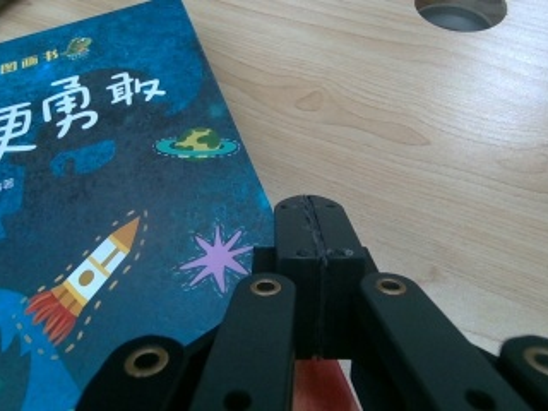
How far is the spot at [480, 79] from where the picture was taken?
18.4 cm.
How far is the spot at [84, 187] from where the picture was taken?
16.3 cm.
How far is the spot at [403, 214] from where the picture was taken?
15.1 cm.
